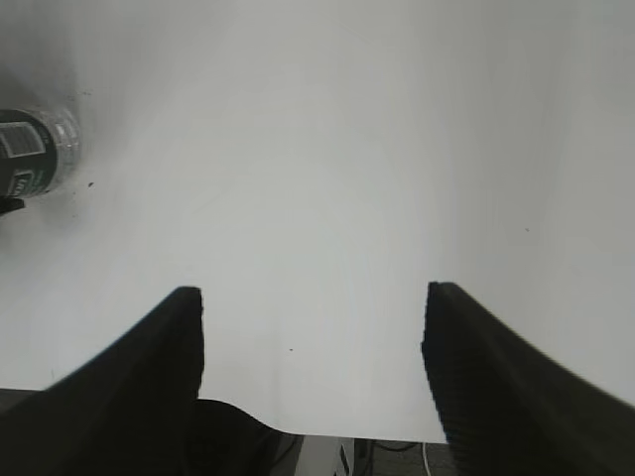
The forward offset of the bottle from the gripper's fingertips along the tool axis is 19.5 centimetres.
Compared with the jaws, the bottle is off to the left.
